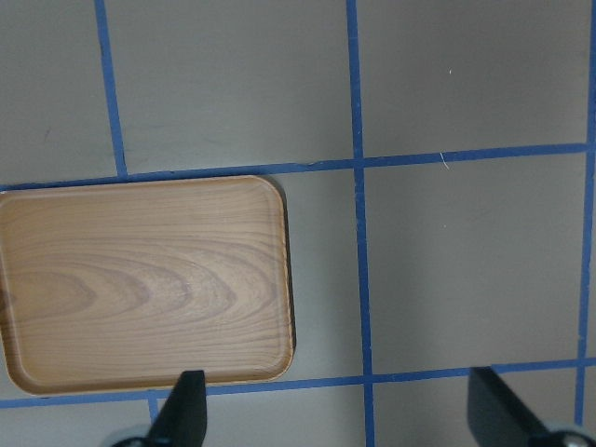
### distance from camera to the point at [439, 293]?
About 47.1cm.

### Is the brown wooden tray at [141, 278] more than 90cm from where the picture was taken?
No.

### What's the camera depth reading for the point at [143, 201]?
About 44.7cm.

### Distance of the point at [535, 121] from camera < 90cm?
Yes.

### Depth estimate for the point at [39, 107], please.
About 43.1cm.

